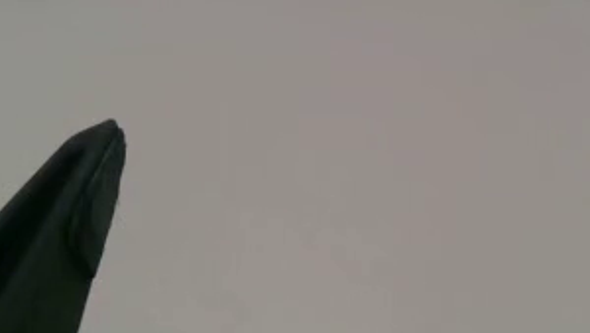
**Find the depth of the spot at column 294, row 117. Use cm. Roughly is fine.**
approximately 47 centimeters

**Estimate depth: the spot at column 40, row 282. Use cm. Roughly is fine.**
approximately 8 centimeters

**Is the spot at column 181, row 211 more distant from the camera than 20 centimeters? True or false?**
true

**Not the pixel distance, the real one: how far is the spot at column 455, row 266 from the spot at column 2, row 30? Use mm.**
approximately 446 millimeters

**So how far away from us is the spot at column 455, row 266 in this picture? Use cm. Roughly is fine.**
approximately 36 centimeters

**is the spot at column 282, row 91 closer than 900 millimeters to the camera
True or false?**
true

